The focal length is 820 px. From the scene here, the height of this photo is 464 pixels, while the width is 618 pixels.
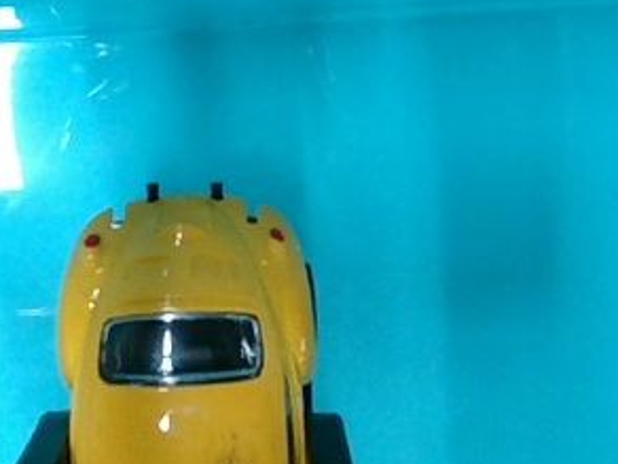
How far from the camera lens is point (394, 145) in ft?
0.702

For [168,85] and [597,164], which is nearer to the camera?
[168,85]

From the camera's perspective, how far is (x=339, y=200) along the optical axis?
0.706ft

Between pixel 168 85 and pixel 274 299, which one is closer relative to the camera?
pixel 274 299

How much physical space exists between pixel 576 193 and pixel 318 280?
7.4 cm

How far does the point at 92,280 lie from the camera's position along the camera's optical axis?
0.489ft

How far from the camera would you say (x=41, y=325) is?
0.212m

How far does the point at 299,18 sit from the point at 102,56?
0.162 feet

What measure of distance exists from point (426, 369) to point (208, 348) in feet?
0.362

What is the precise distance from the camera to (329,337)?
8.89 inches

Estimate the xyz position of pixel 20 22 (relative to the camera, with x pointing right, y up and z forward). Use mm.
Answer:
(-63, 46, 172)

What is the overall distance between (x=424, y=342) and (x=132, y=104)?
0.102 metres

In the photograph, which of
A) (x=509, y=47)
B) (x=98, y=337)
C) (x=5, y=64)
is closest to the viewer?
(x=98, y=337)

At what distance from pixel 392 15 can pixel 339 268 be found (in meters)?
0.067

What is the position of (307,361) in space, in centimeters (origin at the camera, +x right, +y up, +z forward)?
(0.0, -2.3, 15.3)

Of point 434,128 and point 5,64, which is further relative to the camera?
point 434,128

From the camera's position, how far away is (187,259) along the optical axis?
5.64 inches

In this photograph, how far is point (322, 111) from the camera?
0.681 ft

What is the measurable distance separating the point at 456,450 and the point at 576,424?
36mm

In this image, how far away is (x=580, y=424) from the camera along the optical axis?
24.6 centimetres

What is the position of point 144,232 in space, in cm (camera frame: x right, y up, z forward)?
(-3.0, 0.0, 14.9)

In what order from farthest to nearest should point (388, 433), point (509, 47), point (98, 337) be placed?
point (388, 433), point (509, 47), point (98, 337)

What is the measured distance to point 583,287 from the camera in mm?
235
